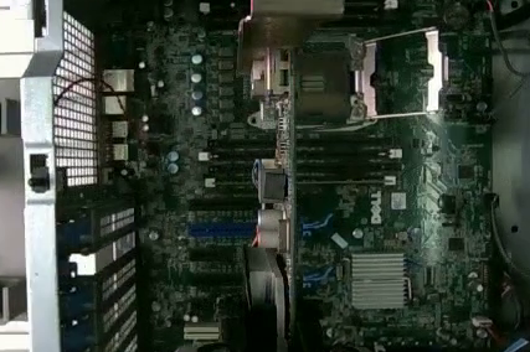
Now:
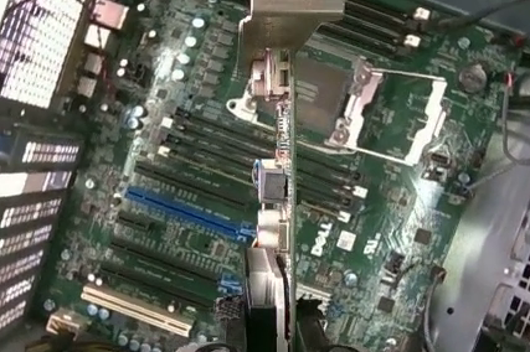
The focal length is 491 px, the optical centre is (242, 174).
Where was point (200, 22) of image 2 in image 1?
[198, 58]
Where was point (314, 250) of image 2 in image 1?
[374, 220]
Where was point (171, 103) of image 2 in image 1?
[199, 138]
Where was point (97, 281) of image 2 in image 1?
[193, 319]
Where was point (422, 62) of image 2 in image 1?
[406, 19]
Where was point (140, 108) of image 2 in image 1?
[174, 152]
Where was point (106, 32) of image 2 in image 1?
[123, 98]
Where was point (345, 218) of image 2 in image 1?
[392, 181]
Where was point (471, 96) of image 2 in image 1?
[460, 32]
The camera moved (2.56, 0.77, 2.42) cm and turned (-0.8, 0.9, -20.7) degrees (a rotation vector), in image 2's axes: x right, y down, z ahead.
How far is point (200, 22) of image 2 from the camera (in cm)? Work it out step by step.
In image 1: (198, 58)
Lens distortion: small
Without the rotation = (198, 58) rotated by (0.8, -0.9, 20.7) degrees = (236, 41)
Parallax in x = 236 - 200 = 36 px
Pixels from centre = 236 - 242 = -6 px
Depth = (focal length × move right - pixels from centre × move ahead) / parallax = (491 × 2.56 - (-6) × 2.42) / 36 = (1256.96 - (-14.52)) / 36 = 1271.48 / 36 = 35.3 cm
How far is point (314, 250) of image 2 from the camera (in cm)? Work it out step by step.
In image 1: (374, 220)
Lens distortion: small
Without the rotation = (374, 220) rotated by (0.8, -0.9, 20.7) degrees = (342, 255)
Parallax in x = 342 - 314 = 28 px
Pixels from centre = 342 - 242 = 100 px
Depth = (focal length × move right - pixels from centre × move ahead) / parallax = (491 × 2.56 - 100 × 2.42) / 28 = (1256.96 - 242) / 28 = 1014.96 / 28 = 36.2 cm
